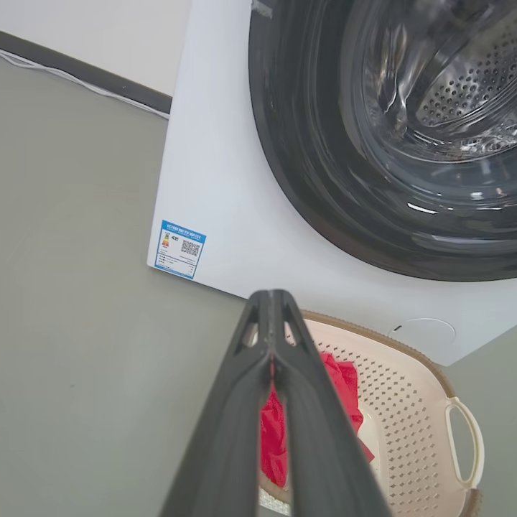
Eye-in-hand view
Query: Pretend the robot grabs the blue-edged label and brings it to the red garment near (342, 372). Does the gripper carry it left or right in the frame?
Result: right
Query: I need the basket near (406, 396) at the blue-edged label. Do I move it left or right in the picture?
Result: left
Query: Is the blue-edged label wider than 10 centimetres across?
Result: no
